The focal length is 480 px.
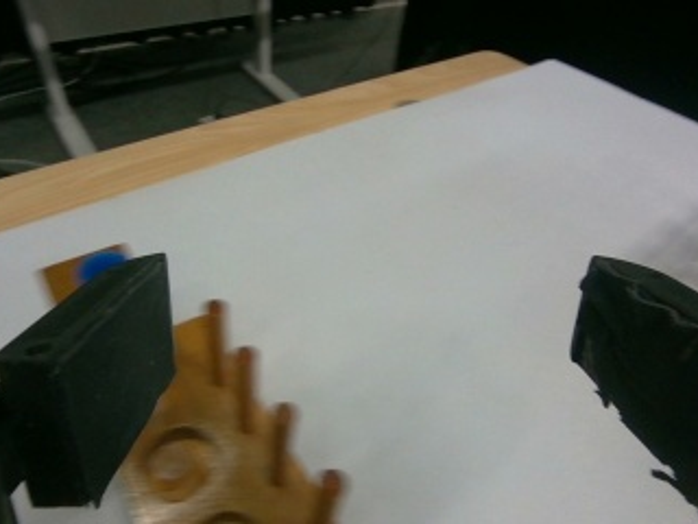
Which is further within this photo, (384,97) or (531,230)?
(384,97)

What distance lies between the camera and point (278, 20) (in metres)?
2.271

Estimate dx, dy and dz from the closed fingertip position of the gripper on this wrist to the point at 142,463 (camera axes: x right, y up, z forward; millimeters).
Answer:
(-71, -57, 35)

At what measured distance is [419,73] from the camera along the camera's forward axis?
24.74 inches

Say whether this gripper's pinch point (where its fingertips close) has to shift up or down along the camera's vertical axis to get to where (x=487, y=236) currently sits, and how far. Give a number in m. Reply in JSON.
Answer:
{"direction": "up", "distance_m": 0.027}

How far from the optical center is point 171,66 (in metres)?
1.870

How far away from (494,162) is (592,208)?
9.5 centimetres

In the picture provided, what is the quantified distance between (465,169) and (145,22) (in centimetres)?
152.0

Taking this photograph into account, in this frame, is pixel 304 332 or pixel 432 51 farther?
pixel 432 51

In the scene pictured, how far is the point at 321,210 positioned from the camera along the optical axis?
1.227ft

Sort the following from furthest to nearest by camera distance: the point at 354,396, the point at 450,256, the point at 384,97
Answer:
the point at 384,97 > the point at 450,256 > the point at 354,396

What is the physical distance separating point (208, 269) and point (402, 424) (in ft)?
0.527

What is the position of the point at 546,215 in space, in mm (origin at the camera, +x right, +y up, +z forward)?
(166, 40, 405)

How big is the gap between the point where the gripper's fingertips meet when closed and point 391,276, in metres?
0.220

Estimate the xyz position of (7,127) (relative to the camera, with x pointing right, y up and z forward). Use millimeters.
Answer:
(-1104, 434, 1477)

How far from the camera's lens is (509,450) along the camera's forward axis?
0.251 meters

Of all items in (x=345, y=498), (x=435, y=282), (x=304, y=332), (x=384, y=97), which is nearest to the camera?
(x=345, y=498)

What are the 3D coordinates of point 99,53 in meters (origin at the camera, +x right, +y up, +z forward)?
(-1.005, 0.839, 1.855)

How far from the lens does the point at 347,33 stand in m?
2.325

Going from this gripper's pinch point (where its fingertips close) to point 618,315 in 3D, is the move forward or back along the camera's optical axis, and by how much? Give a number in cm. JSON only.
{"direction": "back", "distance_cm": 3.3}

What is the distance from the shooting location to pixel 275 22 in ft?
7.458

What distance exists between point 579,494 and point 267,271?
0.218 m

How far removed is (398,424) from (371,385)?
26 millimetres

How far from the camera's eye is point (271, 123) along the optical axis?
498 mm

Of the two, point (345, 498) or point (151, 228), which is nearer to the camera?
point (345, 498)

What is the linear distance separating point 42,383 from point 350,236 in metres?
0.301

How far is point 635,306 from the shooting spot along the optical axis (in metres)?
0.077
